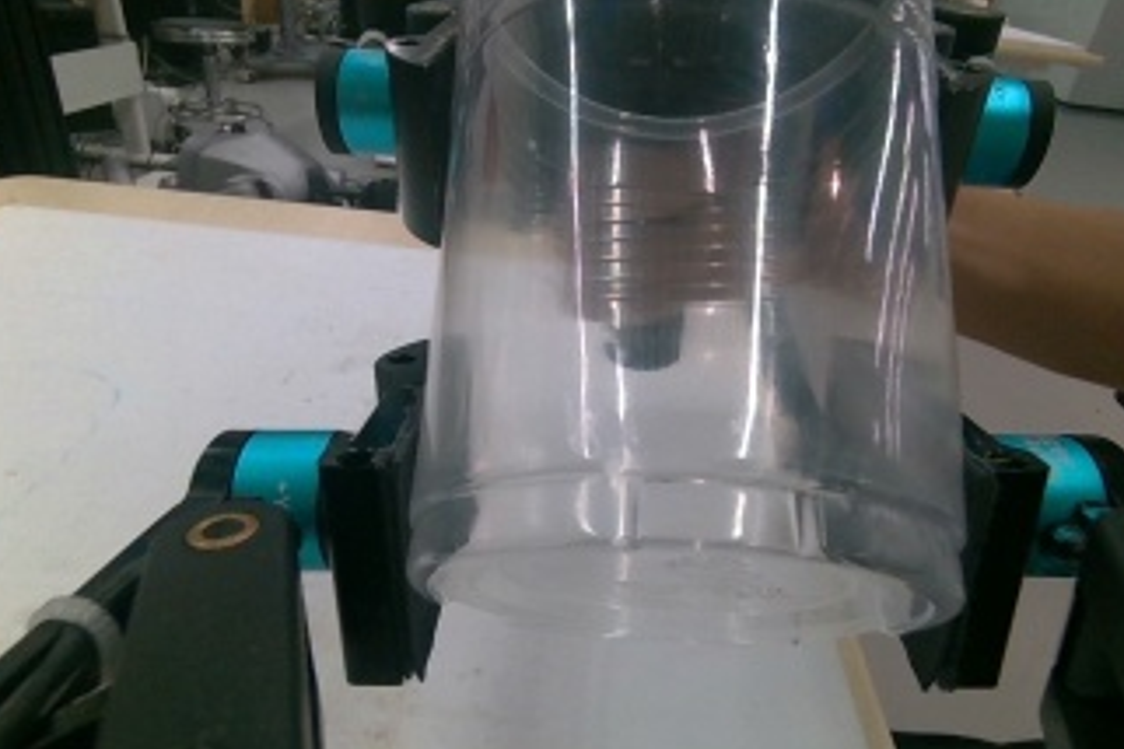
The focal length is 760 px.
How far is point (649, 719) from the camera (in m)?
0.233
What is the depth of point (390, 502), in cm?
8.5
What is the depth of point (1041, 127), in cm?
12.1
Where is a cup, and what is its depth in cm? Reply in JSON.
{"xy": [684, 302], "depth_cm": 7.4}
